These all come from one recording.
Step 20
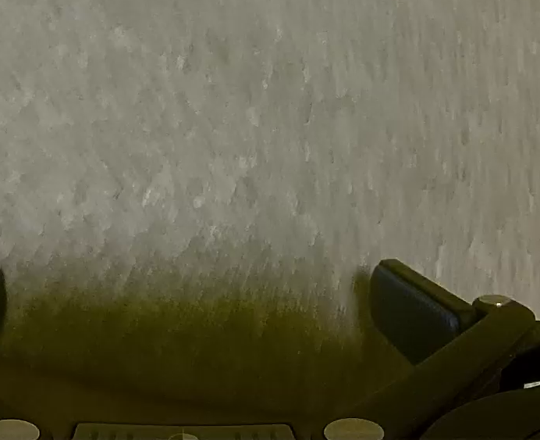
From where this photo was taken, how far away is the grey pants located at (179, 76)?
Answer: 169 millimeters
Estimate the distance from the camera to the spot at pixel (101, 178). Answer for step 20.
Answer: 151 millimeters
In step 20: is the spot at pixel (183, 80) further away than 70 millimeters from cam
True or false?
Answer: True
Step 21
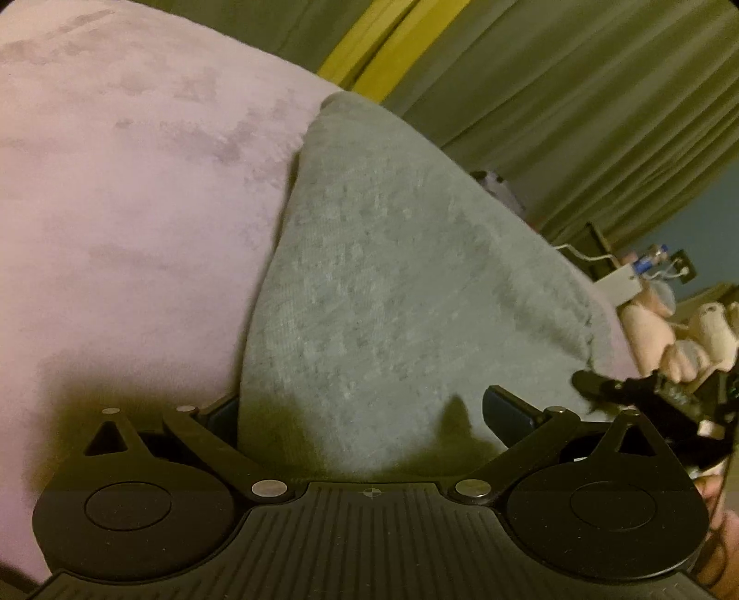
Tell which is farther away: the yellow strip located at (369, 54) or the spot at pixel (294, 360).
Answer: The yellow strip located at (369, 54)
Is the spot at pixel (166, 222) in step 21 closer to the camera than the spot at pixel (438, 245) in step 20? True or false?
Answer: True
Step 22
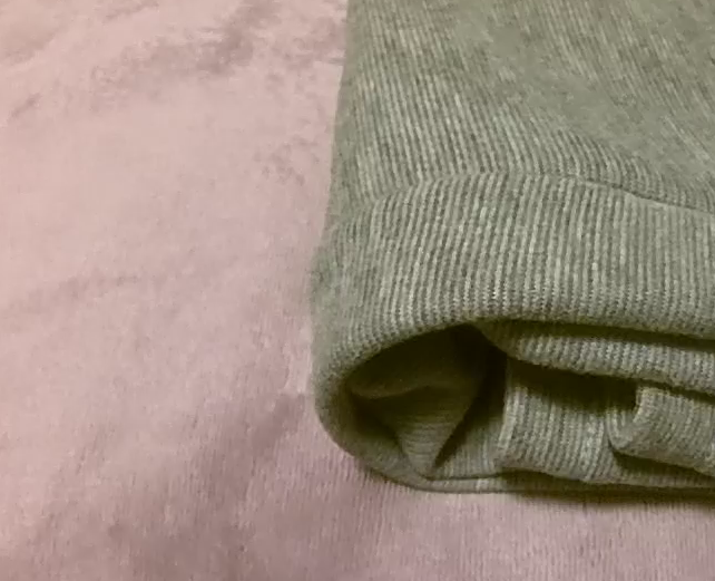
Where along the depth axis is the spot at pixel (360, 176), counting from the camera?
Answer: 137 millimeters
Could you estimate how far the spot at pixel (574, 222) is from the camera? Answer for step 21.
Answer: 1364 millimeters
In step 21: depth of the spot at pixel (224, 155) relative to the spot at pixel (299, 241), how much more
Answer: 44 millimeters
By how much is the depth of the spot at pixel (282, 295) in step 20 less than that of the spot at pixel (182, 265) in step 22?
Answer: 49 millimeters
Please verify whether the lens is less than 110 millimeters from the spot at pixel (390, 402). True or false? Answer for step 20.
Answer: True
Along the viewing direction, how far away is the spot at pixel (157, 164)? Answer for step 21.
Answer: 154 millimeters
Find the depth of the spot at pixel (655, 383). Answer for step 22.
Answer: 117 millimeters
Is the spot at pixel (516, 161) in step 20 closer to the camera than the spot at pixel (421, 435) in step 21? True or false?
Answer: False
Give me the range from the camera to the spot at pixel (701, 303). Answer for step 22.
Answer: 110 millimeters
